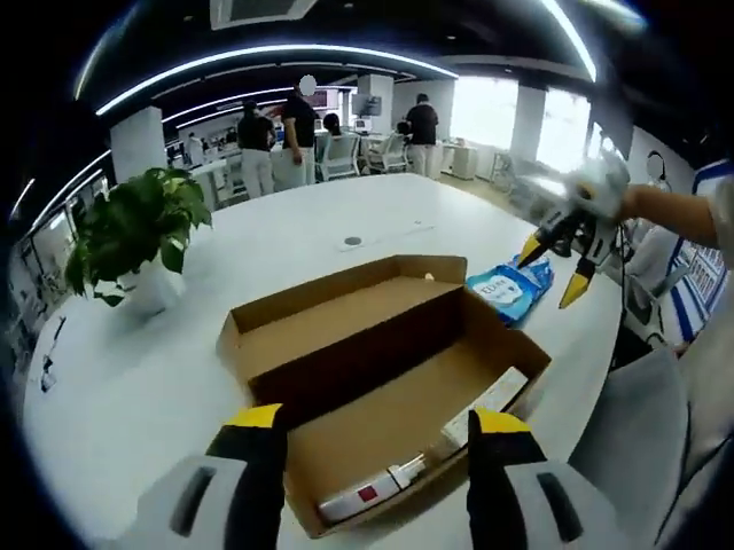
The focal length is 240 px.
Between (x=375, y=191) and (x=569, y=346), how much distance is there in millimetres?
815

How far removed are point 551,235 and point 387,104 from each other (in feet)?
20.594

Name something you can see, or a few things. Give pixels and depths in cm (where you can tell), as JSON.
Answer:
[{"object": "blue wipes pack", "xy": [510, 287], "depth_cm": 39.5}, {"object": "open box", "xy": [379, 378], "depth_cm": 29.5}, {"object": "white bench", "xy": [172, 367]}, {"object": "plant", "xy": [132, 229]}]

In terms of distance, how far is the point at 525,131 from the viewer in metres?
2.955

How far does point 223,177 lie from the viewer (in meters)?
2.305

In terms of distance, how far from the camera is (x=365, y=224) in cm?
63.9

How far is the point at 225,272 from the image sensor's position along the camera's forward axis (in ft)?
1.515

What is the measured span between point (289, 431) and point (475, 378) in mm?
244

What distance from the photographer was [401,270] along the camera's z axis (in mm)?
428

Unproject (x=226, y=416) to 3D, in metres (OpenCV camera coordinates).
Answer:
(-0.194, 0.151, 0.236)

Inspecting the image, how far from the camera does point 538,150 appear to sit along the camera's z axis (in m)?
2.962

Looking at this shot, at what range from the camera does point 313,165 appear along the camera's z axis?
2.363 m

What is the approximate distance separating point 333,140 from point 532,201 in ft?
6.859

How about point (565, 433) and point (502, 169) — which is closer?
point (565, 433)

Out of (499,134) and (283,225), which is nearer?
(283,225)

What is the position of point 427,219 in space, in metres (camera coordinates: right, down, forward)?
(0.144, -0.235, 0.685)

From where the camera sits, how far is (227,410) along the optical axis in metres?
0.242

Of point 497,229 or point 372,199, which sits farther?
point 372,199
